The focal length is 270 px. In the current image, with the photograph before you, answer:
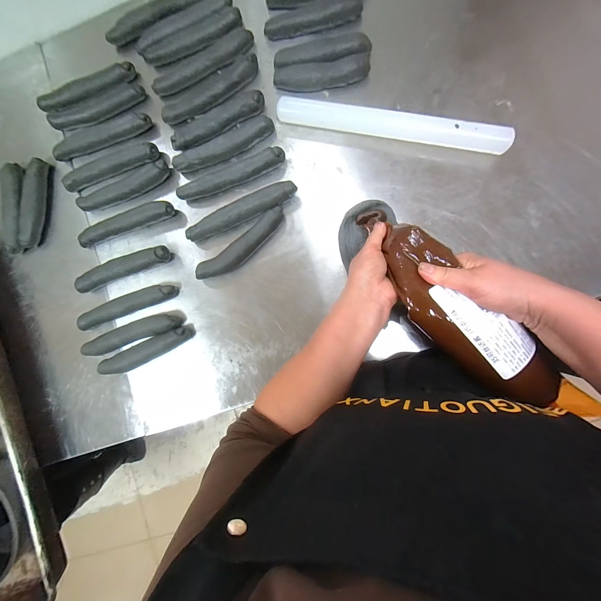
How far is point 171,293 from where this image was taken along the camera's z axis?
0.422 meters

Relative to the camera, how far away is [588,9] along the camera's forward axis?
373 millimetres

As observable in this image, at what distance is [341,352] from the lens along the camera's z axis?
0.297m

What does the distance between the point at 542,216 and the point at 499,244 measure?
0.216 feet

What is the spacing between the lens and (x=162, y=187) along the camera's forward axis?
440 mm

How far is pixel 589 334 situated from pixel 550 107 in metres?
0.342

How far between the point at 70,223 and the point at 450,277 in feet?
1.876

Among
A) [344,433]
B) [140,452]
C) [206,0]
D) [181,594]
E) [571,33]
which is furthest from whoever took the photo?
[140,452]

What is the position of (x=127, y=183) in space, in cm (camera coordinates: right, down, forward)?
(-26.4, -17.9, 42.0)

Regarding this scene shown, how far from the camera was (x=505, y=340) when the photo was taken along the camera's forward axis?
10.73 inches

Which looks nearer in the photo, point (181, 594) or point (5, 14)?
point (181, 594)

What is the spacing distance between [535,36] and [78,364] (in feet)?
2.730

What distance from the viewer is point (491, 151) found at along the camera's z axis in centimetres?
36.9

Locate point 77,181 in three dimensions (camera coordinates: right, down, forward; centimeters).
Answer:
(-35.0, -18.6, 43.0)

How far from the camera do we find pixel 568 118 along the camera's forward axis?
0.372 metres

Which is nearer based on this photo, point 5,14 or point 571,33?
point 571,33

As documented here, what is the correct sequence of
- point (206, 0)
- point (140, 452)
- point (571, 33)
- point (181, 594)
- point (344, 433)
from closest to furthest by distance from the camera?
point (181, 594), point (344, 433), point (571, 33), point (206, 0), point (140, 452)

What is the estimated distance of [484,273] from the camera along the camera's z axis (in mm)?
258

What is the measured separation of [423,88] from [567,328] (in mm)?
379

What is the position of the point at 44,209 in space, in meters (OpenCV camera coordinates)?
(-0.429, -0.152, 0.460)

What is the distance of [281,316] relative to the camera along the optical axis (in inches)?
16.04

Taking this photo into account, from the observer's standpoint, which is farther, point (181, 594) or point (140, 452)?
point (140, 452)

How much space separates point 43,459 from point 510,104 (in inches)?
34.61
